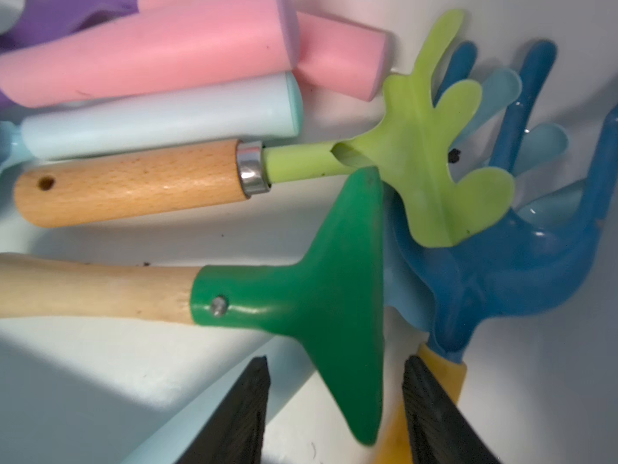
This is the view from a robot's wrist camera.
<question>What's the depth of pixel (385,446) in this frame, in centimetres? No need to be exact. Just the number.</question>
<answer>12</answer>
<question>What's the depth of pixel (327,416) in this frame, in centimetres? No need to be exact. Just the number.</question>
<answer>13</answer>
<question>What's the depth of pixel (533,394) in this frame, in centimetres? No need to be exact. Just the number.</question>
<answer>12</answer>
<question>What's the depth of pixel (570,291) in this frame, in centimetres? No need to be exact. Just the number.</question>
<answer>10</answer>
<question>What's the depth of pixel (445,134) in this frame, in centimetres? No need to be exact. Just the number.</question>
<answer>10</answer>
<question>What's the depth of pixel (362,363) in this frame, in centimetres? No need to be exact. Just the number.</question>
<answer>8</answer>
